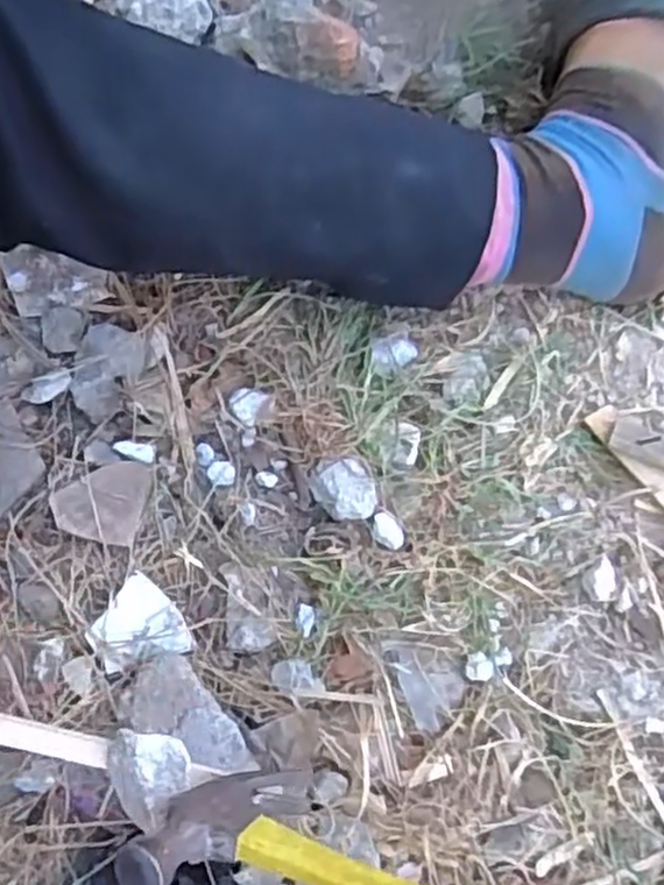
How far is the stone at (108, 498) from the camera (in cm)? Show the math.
Opposite edges: (48, 500), (148, 500)
Actual size ≈ 5.8 cm
Size in the image = 148 - 48 = 100 px
Focal length ≈ 810 px
Depth = focal length × actual size / size in the image = 810 × 5.8 / 100 = 47.0 cm
